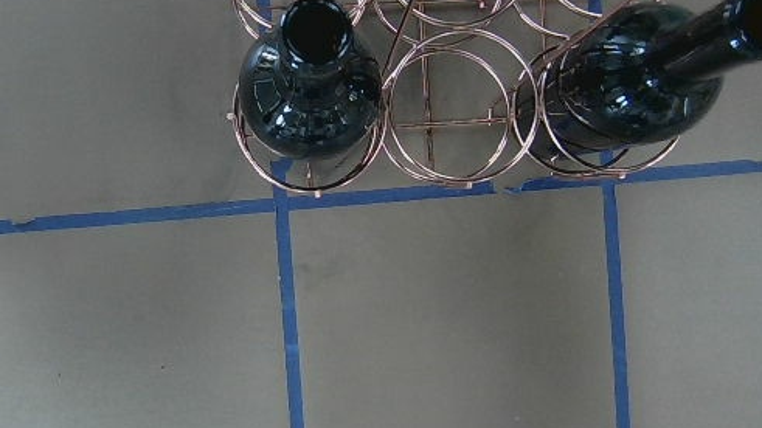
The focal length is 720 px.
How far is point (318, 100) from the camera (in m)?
0.323
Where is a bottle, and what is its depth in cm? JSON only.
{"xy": [311, 79], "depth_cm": 28.0}
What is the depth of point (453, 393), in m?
0.520
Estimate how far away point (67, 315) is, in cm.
50.8
